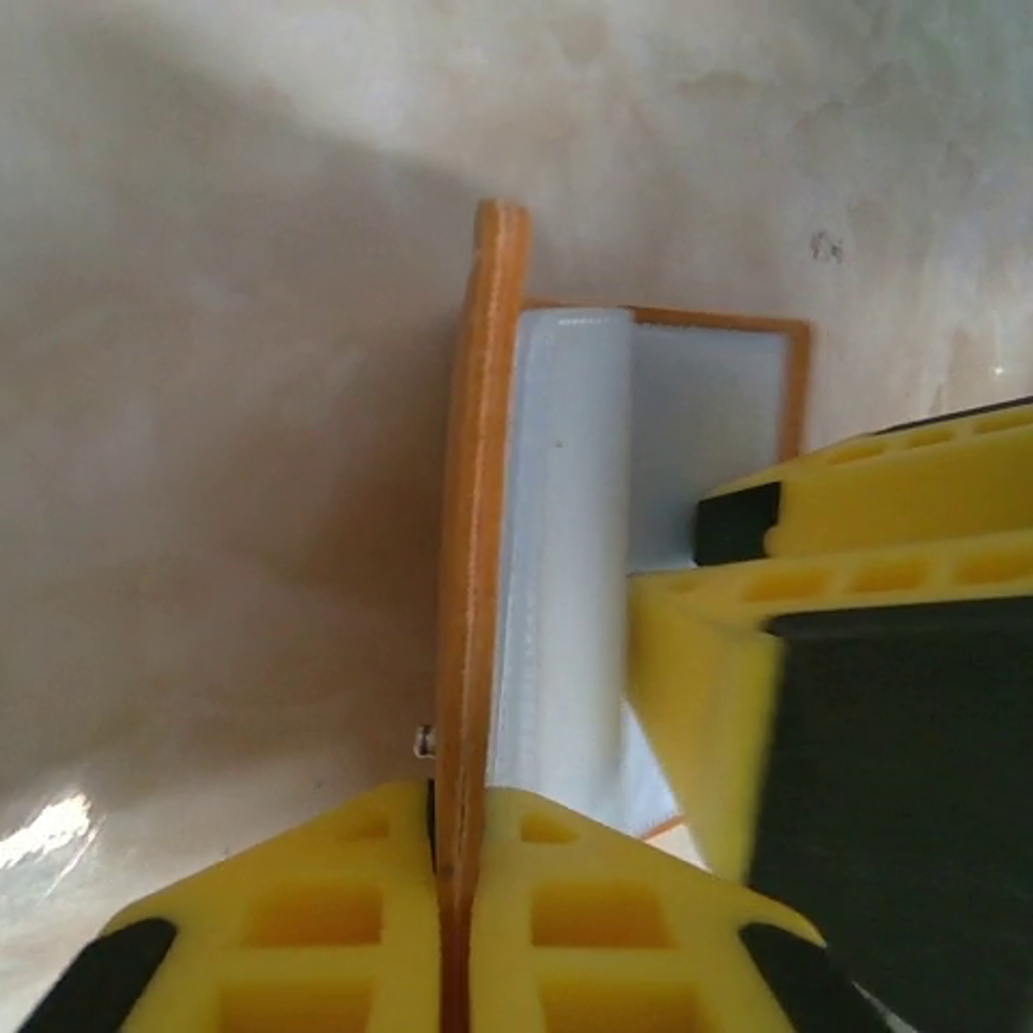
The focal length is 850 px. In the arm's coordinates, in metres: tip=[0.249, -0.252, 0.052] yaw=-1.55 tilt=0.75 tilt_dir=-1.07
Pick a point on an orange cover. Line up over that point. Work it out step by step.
Orange cover: at (480, 431)
Where the gripper would land: (288, 729)
Gap right in the picture ~ -0.006 m (measured in the arm's xy plane; from this camera angle, the point appears right of the landing spot)
Gap up in the picture ~ 0.044 m
Picture right, in the arm's axes = (cos(yaw), sin(yaw)) = (cos(-1.55), sin(-1.55)) = (0.021, -1.000)
Picture up, in the arm's axes = (-sin(yaw), cos(yaw)) = (1.000, 0.021)
Move = gap right * picture right + gap up * picture up = -0.006 * (0.021, -1.000) + 0.044 * (1.000, 0.021) = (0.044, 0.007) m
New position = tip + move = (0.249, -0.252) + (0.044, 0.007) = (0.293, -0.245) m
Length of the move = sqrt(0.044**2 + 0.007**2) = 0.045 m
Already lined up (within 0.02 m)? 0.045 >= 0.02, so no
